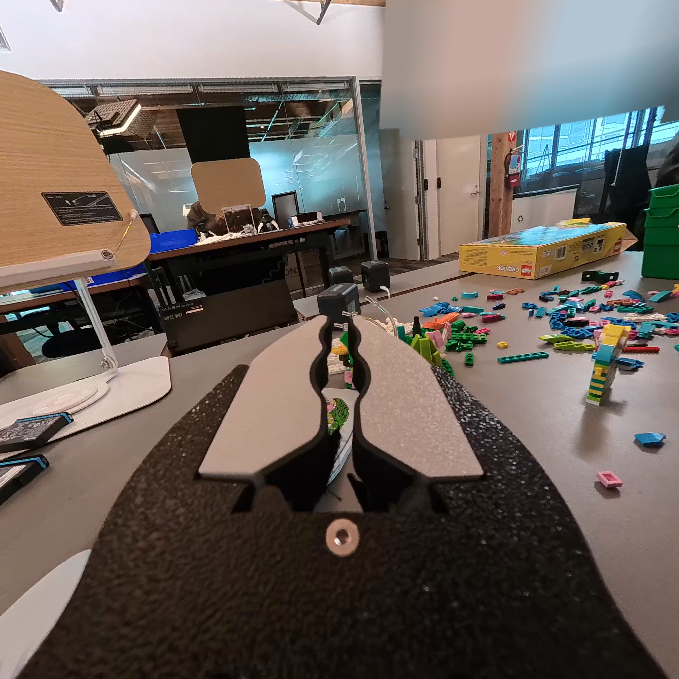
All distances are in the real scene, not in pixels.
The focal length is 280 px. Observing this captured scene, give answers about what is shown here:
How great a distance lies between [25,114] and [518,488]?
568 mm

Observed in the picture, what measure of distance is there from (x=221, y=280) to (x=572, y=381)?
1995mm

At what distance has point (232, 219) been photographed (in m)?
1.624

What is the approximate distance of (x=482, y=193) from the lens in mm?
4799

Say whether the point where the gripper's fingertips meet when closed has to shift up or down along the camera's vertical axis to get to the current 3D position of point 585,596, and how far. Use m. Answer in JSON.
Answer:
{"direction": "down", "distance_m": 0.051}

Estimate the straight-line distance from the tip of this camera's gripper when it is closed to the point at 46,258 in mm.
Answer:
381

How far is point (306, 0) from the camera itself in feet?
10.103

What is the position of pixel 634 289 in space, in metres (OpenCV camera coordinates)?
(0.435, -0.074, 0.420)

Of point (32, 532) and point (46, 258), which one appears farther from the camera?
point (46, 258)

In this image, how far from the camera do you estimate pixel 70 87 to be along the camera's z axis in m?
2.713

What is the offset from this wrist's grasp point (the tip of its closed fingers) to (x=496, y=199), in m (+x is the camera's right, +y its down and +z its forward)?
(1.832, -1.628, 3.184)

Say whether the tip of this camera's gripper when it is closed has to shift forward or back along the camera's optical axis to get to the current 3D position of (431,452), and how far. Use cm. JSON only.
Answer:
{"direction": "back", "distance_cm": 7.6}

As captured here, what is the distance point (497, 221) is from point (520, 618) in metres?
4.091

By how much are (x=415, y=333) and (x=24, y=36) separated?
4.364 m

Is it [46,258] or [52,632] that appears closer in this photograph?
[52,632]

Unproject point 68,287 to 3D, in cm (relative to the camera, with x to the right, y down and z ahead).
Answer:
(-139.2, -26.6, 146.5)

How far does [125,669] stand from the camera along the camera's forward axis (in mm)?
37

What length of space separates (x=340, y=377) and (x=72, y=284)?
5.962ft

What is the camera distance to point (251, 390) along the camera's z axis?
3.35 inches

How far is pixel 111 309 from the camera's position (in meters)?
1.460

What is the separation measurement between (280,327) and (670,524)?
1.847 feet

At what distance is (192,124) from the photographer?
125.6cm

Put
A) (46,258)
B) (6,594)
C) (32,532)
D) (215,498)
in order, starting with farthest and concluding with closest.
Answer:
(46,258)
(32,532)
(6,594)
(215,498)

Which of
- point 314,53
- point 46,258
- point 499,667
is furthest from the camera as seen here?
point 314,53

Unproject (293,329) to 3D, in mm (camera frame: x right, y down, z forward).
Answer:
(-81, -17, 498)

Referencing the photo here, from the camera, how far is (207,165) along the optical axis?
1400 millimetres

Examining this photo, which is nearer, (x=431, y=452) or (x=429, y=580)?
(x=429, y=580)
